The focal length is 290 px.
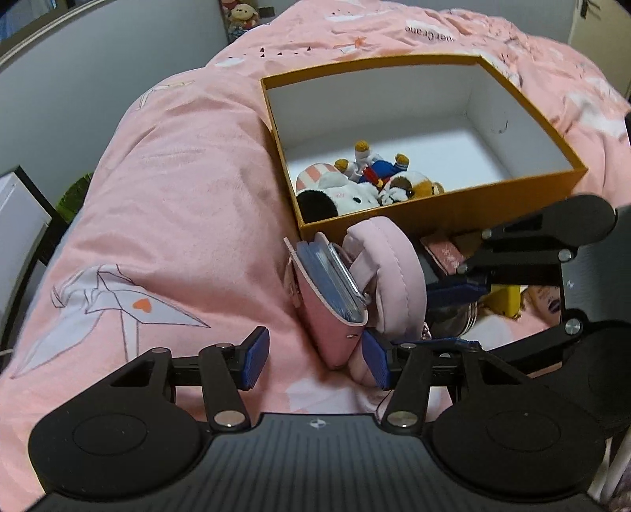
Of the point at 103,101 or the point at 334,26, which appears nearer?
the point at 334,26

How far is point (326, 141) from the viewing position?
1.242 ft

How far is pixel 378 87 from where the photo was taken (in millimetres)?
322

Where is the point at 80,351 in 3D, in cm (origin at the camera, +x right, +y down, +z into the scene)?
(-11.8, 4.4, 10.6)

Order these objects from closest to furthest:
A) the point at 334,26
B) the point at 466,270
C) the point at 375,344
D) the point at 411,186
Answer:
the point at 375,344
the point at 466,270
the point at 411,186
the point at 334,26

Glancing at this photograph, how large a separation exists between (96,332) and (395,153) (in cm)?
37.4

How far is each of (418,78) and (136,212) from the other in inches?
14.20

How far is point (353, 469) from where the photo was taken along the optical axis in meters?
0.043

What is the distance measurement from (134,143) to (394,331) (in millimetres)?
328

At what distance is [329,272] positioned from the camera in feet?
0.540

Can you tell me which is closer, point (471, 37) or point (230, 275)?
point (230, 275)

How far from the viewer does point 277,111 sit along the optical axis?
0.325 m

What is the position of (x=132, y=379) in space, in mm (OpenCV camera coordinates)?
(-59, 38, 75)

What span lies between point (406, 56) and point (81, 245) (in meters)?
0.393

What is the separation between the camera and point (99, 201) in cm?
20.3

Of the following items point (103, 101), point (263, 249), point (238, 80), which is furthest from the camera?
point (103, 101)

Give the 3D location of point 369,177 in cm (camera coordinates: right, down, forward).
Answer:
(5.3, -8.7, 29.0)

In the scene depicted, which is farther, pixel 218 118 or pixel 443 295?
pixel 218 118

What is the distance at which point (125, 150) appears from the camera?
26.9 cm

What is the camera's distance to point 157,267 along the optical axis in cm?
16.0

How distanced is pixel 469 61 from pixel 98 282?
1.537 feet

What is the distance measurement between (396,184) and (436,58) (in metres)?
0.200

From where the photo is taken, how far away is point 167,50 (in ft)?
4.010
